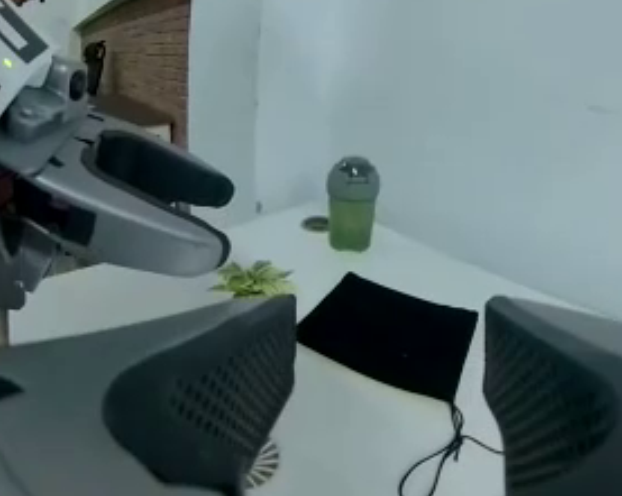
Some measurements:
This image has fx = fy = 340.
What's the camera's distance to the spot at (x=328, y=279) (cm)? The spot at (x=328, y=279) sits about 52.6 centimeters away.
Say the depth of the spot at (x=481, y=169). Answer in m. The depth is 0.519 meters.
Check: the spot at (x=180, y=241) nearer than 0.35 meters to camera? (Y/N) Y
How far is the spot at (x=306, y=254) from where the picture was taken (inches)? 23.1 inches or so.
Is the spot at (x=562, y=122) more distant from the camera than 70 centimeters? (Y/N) N
